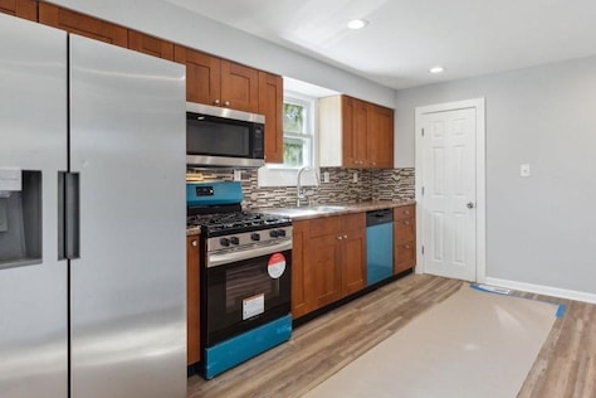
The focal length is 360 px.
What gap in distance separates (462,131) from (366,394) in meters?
3.30

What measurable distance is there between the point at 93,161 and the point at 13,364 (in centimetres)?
78

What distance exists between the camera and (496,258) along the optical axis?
13.5ft

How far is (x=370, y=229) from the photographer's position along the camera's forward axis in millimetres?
3791

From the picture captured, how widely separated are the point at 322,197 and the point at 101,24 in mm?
2855

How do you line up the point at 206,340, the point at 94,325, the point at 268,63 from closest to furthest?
the point at 94,325 < the point at 206,340 < the point at 268,63

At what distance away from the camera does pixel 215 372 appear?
2287mm

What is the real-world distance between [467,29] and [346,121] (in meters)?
1.53

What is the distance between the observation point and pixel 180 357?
1827 mm

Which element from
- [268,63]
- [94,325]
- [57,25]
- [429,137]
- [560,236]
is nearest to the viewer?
[94,325]

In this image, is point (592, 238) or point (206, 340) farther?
point (592, 238)

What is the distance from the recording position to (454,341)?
107 inches

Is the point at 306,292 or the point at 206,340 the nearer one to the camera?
the point at 206,340

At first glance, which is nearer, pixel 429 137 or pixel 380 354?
pixel 380 354

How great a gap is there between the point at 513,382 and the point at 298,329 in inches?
59.2

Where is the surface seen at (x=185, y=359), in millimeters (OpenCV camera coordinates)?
(-567, 805, 1847)

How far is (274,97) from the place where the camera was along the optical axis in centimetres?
316

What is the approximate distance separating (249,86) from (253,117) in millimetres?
291

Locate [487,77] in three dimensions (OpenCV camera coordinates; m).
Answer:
(2.16, -1.39, 4.07)

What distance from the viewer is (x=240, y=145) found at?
2.80m

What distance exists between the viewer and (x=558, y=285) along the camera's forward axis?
3743 millimetres

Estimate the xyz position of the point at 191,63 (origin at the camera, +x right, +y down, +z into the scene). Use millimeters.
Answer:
(-749, -955, 2504)

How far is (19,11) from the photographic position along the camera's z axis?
176 centimetres
